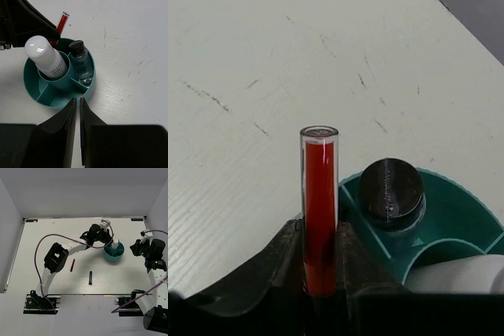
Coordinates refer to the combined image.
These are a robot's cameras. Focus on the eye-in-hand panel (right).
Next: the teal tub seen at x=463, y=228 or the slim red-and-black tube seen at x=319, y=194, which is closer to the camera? the slim red-and-black tube
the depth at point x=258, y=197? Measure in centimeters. about 26.2 cm
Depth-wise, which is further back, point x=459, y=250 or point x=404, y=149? point x=404, y=149
